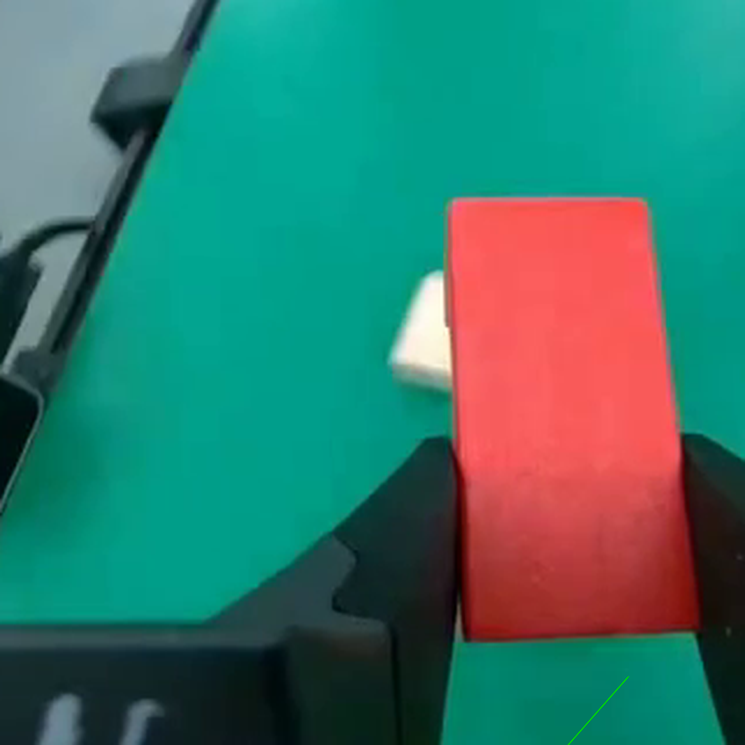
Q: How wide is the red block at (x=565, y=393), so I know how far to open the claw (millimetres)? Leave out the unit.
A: 30
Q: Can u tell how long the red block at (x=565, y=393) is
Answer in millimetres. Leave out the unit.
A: 63
